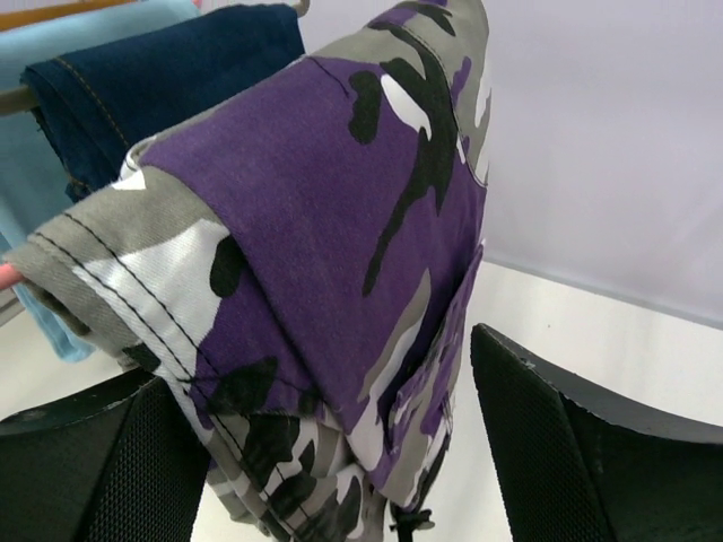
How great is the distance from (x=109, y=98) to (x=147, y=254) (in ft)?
0.78

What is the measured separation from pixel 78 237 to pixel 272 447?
0.06m

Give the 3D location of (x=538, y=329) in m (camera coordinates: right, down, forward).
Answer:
(0.230, 0.071, 0.574)

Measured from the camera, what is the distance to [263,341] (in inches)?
4.04

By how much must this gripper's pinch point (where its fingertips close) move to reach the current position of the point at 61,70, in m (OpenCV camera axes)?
(-0.168, -0.137, 0.102)

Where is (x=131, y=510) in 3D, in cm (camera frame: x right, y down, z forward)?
(-4.4, 4.5, 8.4)

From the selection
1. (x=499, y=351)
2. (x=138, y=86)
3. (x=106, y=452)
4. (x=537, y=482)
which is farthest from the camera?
(x=138, y=86)

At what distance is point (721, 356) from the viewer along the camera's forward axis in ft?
1.74

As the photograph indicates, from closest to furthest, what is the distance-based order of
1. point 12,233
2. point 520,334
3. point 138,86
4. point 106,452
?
point 106,452, point 138,86, point 12,233, point 520,334

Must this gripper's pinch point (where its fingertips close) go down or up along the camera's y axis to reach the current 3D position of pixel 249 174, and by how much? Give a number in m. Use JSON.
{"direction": "up", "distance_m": 0.043}

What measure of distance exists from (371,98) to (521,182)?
52.0 cm

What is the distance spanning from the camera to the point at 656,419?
0.07 meters

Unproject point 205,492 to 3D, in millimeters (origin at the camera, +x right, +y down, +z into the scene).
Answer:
(-155, 217, 436)

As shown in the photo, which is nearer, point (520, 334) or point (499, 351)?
point (499, 351)

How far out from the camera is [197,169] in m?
0.09

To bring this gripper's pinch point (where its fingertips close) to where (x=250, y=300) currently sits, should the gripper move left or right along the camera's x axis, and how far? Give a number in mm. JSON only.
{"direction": "left", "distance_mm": 21}

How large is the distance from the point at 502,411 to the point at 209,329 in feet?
0.26

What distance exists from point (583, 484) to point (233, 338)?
0.07m

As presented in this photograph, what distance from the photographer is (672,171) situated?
50.5 centimetres

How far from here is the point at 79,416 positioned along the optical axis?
0.08 meters

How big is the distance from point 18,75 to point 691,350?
2.368ft

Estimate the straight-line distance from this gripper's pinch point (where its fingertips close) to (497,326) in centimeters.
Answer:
47.1

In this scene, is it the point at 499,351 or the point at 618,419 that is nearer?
the point at 618,419

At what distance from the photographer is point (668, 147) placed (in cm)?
49.3

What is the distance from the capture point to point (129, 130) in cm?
27.6

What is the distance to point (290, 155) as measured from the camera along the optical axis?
10.9cm

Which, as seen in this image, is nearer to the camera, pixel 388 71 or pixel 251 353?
pixel 251 353
